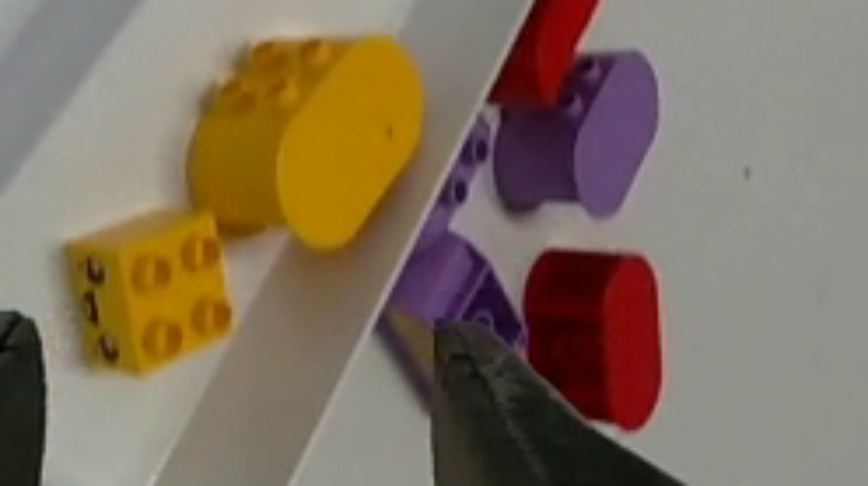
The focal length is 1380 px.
Q: Does the yellow lego @ (302,138) exceed the width that fits between gripper fingers opened to 3.5 cm?
A: Yep
Q: Camera stays still; the yellow lego @ (302,138) moves. Right or left to be horizontally centred?
A: Right
